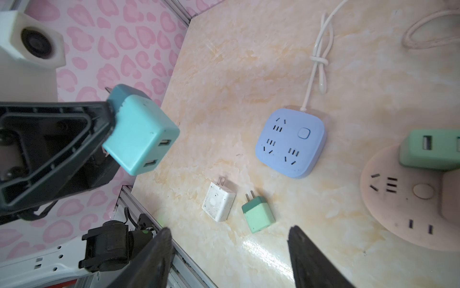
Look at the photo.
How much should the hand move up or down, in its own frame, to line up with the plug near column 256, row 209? 4.8 inches down.
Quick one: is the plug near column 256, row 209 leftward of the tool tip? no
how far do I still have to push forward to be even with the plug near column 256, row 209 5.2 inches forward.
